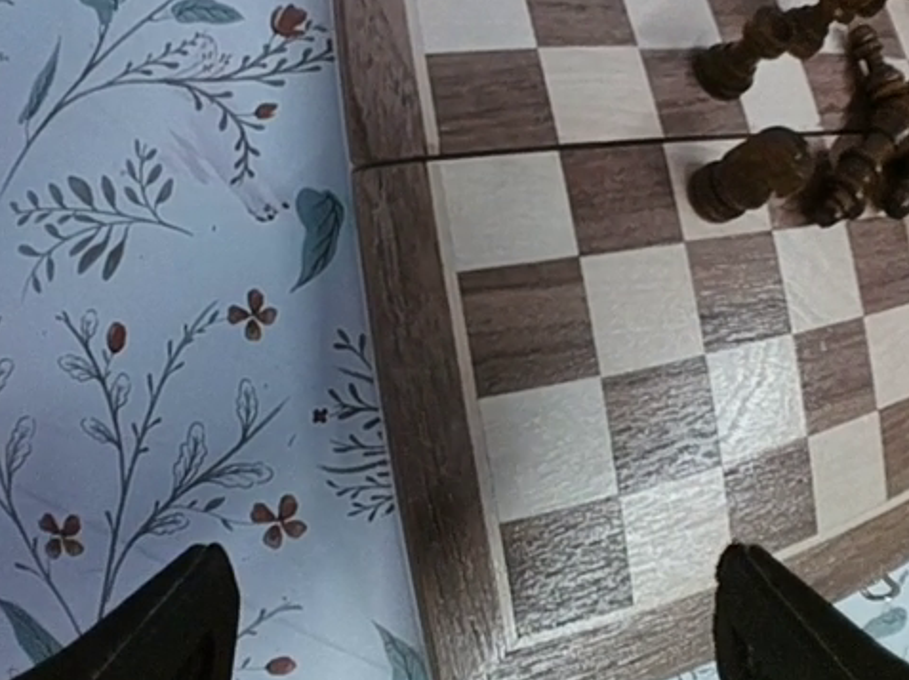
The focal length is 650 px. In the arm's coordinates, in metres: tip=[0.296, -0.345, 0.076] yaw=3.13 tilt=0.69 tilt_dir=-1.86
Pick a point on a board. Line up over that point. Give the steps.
Board: at (418, 439)
Spot straight below the gripper: (431, 530)
Offset right in the picture ≈ -0.002 m
Offset up in the picture ≈ 0.021 m
Picture right, in the arm's axes = (cos(yaw), sin(yaw)) = (cos(3.13), sin(3.13)) = (-1.000, 0.012)
Picture up, in the arm's axes = (-sin(yaw), cos(yaw)) = (-0.012, -1.000)
Move = offset right × picture right + offset up × picture up = -0.002 × (-1.000, 0.012) + 0.021 × (-0.012, -1.000) = (0.002, -0.021) m
New position = tip + move = (0.296, -0.345) + (0.002, -0.021) = (0.298, -0.366) m
Length of the move = √(0.002² + (-0.021)²) = 0.021 m
Already lined up (within 0.02 m)? 0.021 ≥ 0.02, so no
